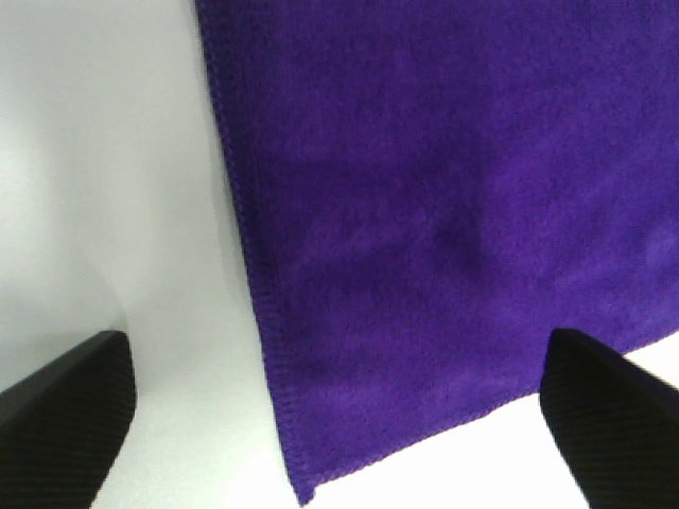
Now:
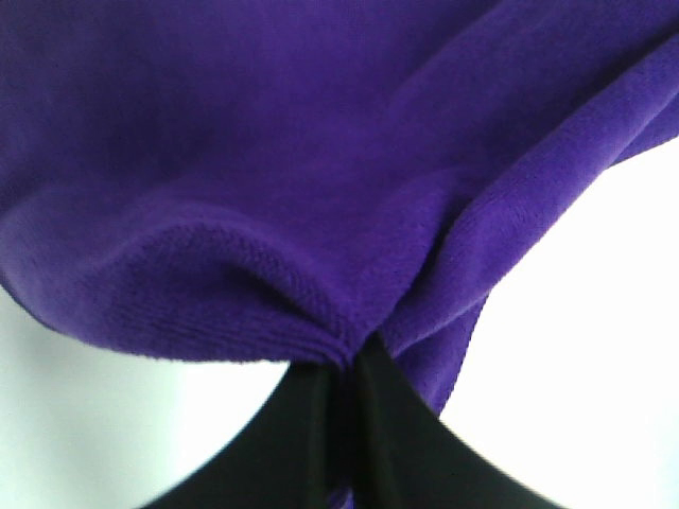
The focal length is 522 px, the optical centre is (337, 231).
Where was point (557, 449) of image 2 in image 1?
out of view
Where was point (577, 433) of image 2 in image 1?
out of view
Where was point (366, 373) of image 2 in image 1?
on the gripper
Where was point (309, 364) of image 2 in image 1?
on the gripper
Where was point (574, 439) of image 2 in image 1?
out of view
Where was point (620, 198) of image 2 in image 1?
out of view
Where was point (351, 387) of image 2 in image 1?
on the gripper
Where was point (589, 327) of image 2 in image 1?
out of view
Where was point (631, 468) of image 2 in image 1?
out of view
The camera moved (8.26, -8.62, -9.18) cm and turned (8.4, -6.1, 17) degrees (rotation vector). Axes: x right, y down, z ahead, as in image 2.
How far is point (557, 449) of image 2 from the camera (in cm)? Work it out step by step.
Match in image 1: out of view, so can't triangulate
Depth: about 28.8 cm
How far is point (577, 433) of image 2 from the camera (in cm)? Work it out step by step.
Match in image 1: out of view, so can't triangulate
Depth: about 29.2 cm
